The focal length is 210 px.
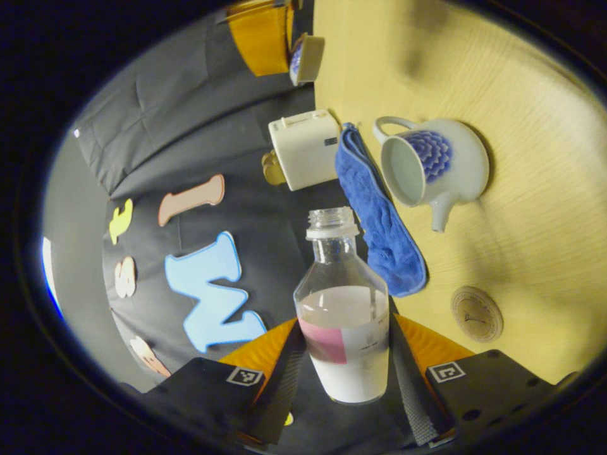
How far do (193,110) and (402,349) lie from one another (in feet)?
2.261

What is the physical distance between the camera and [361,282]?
0.103 m

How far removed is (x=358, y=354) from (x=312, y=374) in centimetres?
47.3

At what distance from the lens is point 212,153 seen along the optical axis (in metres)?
0.464

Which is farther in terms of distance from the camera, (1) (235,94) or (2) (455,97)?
(1) (235,94)

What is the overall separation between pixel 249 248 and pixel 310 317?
0.475m

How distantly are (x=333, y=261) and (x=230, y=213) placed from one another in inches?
18.61

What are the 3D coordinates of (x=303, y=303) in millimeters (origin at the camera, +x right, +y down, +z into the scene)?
(-1, 49, 108)

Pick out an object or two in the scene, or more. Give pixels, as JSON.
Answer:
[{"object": "white teapot", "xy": [432, 165]}, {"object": "towel", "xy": [383, 221]}, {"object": "table", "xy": [552, 208]}, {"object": "round coaster", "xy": [477, 315]}, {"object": "clear water bottle", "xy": [344, 322]}]

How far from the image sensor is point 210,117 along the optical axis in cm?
44.1

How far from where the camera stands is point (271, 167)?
1.632 feet

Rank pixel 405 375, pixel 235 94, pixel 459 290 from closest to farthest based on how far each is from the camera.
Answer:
pixel 405 375
pixel 459 290
pixel 235 94

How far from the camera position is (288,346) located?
0.316 feet

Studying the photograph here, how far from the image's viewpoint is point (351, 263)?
109 millimetres

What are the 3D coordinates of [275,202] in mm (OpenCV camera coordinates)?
(-75, -76, 539)

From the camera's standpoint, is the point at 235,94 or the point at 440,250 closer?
the point at 440,250

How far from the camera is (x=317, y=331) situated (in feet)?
0.329

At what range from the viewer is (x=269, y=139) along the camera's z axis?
48.8cm
